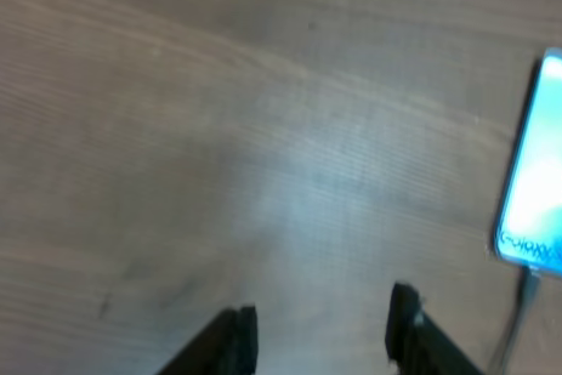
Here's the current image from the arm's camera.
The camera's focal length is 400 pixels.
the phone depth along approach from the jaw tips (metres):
0.196
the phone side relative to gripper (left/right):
right
